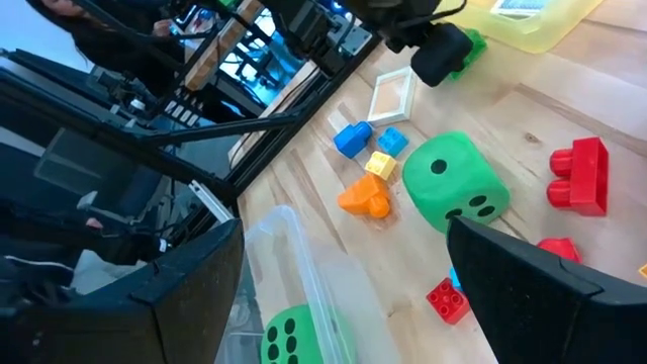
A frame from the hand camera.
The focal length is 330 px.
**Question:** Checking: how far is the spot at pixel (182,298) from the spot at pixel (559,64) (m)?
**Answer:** 0.45 metres

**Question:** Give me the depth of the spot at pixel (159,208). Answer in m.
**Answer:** 3.00 metres

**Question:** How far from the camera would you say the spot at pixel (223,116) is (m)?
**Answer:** 1.82 metres

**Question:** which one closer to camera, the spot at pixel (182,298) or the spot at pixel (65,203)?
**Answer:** the spot at pixel (182,298)

